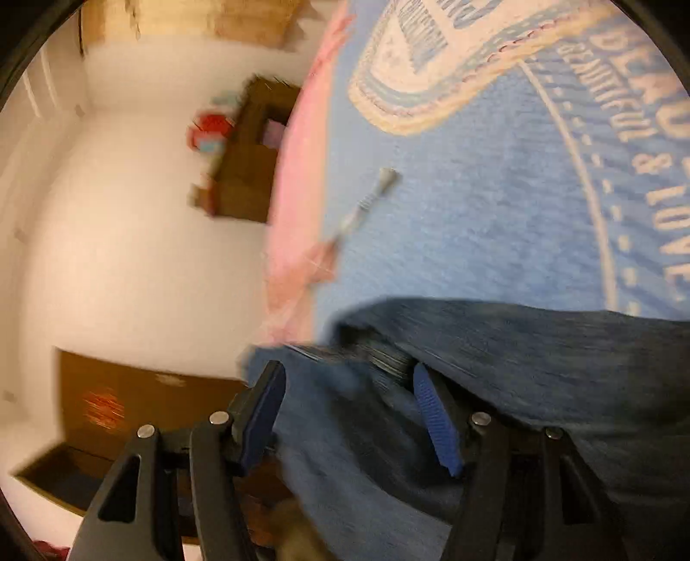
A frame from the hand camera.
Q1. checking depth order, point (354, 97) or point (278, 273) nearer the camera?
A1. point (354, 97)

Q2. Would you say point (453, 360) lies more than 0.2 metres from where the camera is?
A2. No

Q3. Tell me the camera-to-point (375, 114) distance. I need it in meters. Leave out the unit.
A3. 0.230

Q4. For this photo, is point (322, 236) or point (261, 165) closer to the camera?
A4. point (322, 236)

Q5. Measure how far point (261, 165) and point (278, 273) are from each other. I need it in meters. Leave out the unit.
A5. 1.391

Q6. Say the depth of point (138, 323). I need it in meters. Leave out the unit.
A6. 1.530

